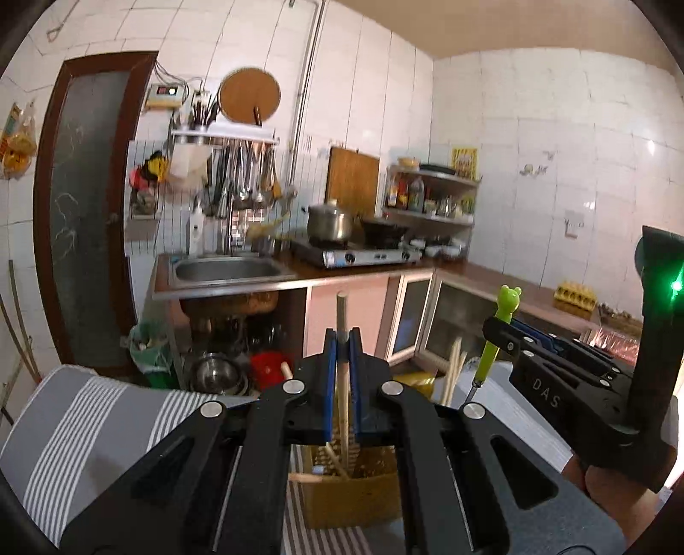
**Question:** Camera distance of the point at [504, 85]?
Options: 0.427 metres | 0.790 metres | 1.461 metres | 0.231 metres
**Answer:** 1.461 metres

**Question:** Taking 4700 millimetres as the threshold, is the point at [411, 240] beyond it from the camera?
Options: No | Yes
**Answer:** No

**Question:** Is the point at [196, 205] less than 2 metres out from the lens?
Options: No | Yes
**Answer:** Yes

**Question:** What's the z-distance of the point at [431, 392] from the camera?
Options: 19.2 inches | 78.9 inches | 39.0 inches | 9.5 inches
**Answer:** 9.5 inches

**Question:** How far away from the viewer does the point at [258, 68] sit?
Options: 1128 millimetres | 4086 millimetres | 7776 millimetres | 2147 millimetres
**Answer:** 1128 millimetres

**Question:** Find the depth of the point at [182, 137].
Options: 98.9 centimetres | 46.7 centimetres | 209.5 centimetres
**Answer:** 98.9 centimetres

